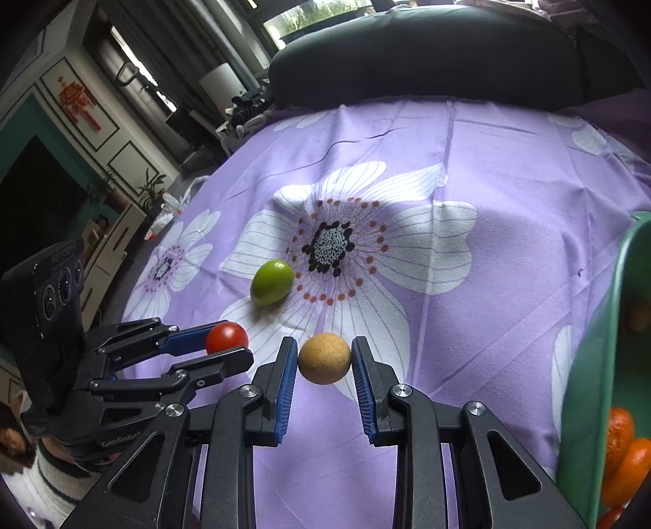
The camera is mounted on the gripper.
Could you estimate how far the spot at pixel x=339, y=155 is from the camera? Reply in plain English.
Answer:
It's 283 millimetres away.
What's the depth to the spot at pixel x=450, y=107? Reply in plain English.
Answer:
291 millimetres from the camera.
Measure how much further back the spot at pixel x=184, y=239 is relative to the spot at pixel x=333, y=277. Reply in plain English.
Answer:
The spot at pixel x=184, y=239 sits 171 millimetres further back.
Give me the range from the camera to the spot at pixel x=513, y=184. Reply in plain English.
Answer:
Around 178 millimetres.
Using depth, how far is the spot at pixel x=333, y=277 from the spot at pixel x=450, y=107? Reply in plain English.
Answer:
Approximately 344 millimetres.
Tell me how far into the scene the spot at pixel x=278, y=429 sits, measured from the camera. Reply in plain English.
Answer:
67 millimetres.
